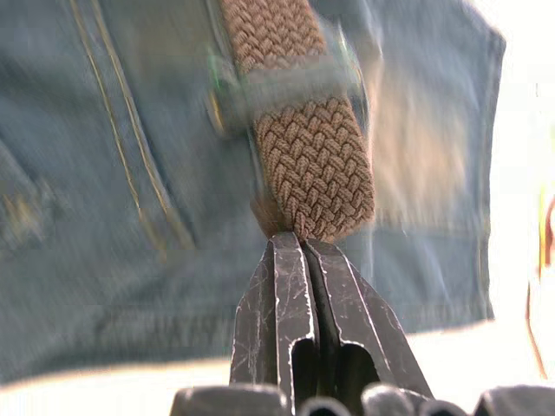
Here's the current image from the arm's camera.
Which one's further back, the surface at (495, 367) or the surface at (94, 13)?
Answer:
The surface at (495, 367), I'd say.
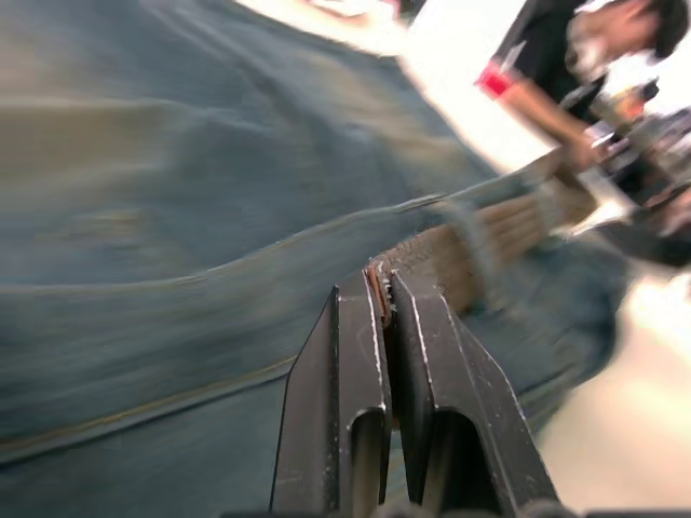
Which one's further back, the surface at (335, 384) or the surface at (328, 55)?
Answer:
The surface at (328, 55), I'd say.
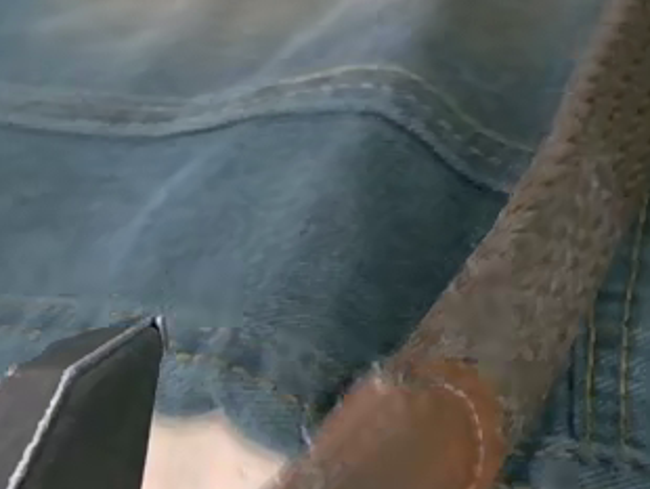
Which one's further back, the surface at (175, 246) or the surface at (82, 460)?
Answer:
The surface at (175, 246), I'd say.
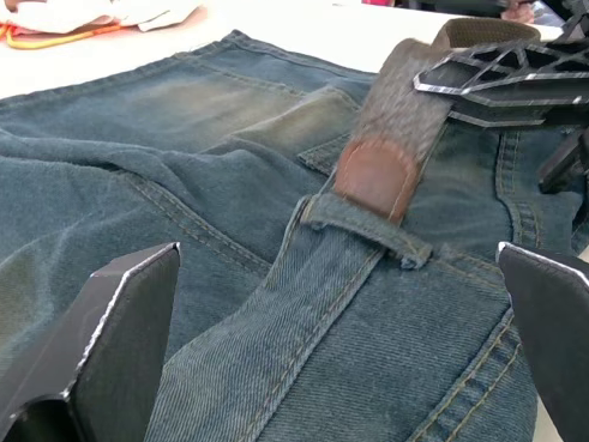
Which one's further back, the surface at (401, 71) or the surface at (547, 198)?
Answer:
The surface at (547, 198), I'd say.
